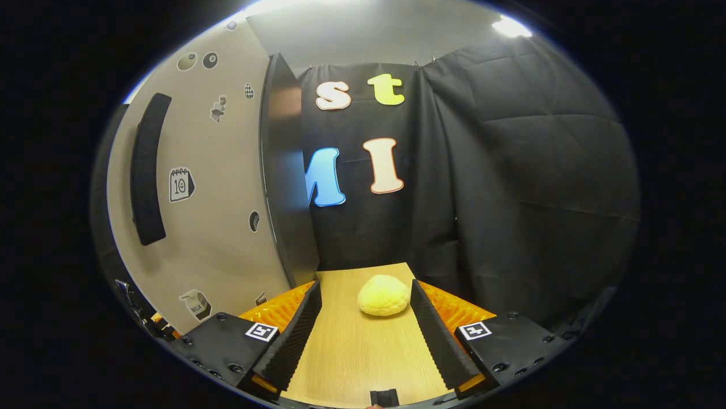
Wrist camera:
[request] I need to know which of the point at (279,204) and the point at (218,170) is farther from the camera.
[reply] point at (279,204)
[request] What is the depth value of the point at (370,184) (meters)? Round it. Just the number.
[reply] 0.86
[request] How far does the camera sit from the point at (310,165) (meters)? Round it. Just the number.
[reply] 0.81
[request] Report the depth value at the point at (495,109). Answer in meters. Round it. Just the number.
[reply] 0.51
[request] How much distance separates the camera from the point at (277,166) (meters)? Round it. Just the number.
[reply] 0.39
